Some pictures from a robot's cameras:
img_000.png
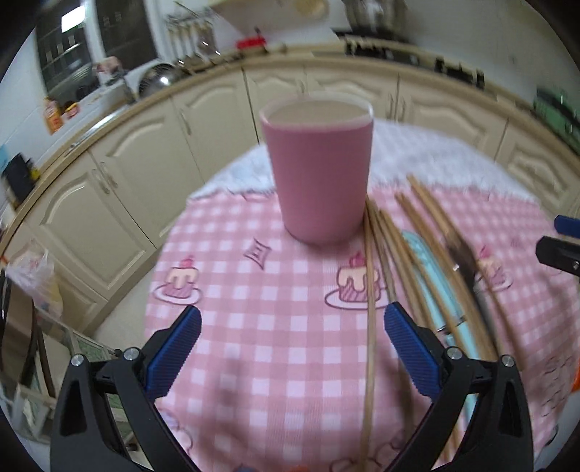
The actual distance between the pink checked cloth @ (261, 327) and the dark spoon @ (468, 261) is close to 19 centimetres.
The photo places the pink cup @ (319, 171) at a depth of 14 centimetres.
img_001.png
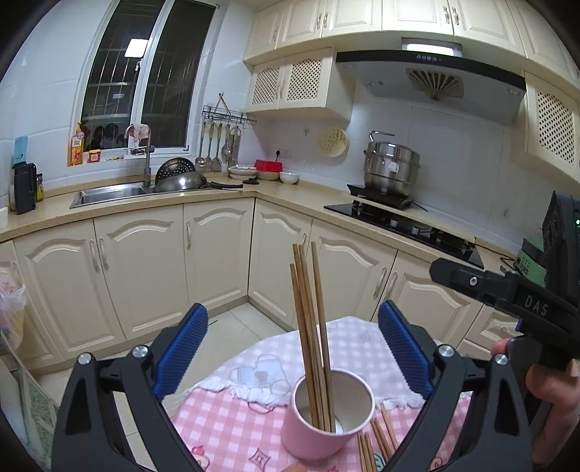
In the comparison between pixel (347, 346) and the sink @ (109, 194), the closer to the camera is pixel (347, 346).
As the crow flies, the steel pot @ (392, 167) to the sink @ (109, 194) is 138 centimetres.
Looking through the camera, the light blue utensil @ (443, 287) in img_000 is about 15 centimetres away.
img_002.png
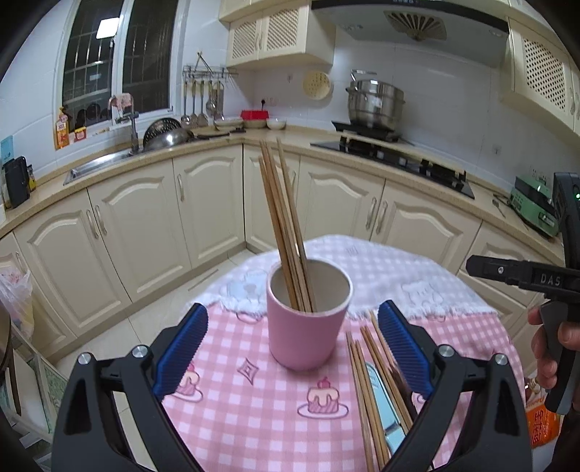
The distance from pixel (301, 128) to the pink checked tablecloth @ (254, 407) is 167 centimetres.
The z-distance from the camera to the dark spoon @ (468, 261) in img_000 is 16 centimetres.
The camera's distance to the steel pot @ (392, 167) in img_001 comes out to 91 centimetres.
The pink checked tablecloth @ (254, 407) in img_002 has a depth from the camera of 19 centimetres.
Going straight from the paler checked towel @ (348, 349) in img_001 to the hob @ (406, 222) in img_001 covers 68 centimetres.
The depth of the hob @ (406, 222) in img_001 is 85 centimetres.
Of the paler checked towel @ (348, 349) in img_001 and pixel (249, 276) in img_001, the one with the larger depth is pixel (249, 276) in img_001.
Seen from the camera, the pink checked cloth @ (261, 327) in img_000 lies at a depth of 16 centimetres.
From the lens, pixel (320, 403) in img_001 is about 18 centimetres away.
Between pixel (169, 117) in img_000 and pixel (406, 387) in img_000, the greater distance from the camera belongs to pixel (169, 117) in img_000.
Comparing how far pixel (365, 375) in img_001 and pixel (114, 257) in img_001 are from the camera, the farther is pixel (114, 257) in img_001.
